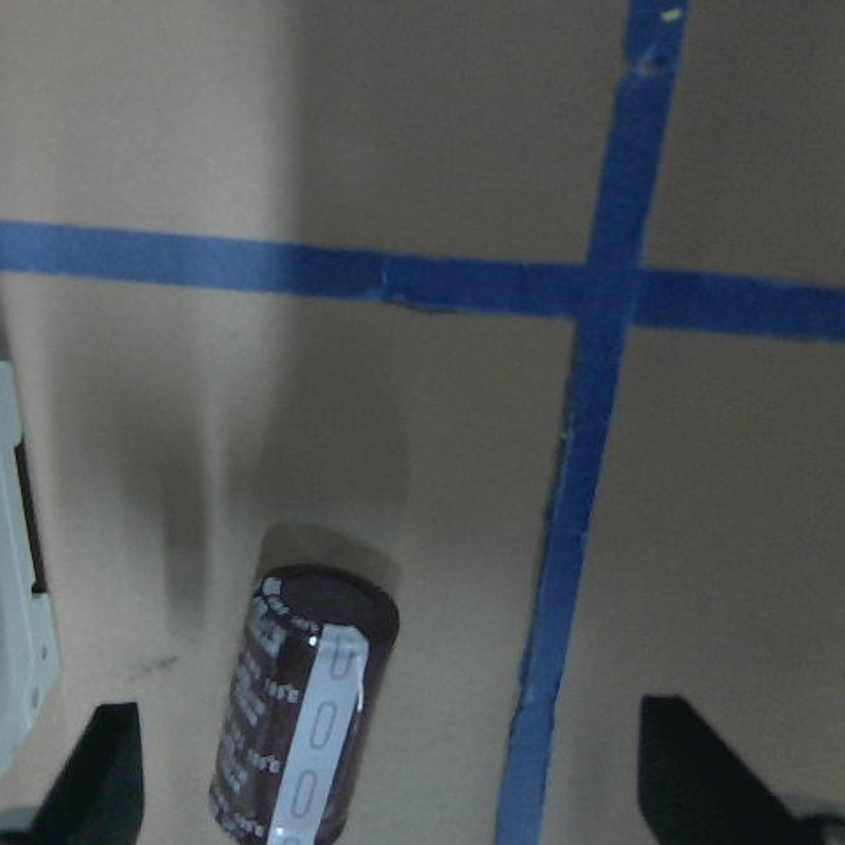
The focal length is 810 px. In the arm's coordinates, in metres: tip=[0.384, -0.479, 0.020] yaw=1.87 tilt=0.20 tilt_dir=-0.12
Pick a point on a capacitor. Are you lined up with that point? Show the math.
Capacitor: at (300, 705)
Going straight down, the gripper lands at: (383, 717)
Offset right in the image: about -0.016 m
Offset up in the image: about 0.006 m
Image right, in the arm's axes = (cos(yaw), sin(yaw)) = (cos(1.87), sin(1.87)) = (-0.295, 0.956)
Image up, in the arm's axes = (-sin(yaw), cos(yaw)) = (-0.956, -0.295)
Move = offset right * image right + offset up * image up = -0.016 * (-0.295, 0.956) + 0.006 * (-0.956, -0.295) = (-0.001, -0.017) m
Target = tip + move = (0.384, -0.479) + (-0.001, -0.017) = (0.383, -0.496) m
Length of the move = sqrt((-0.001)^2 + (-0.017)^2) = 0.017 m
Lined up (within 0.02 m)? 0.017 < 0.02, so yes
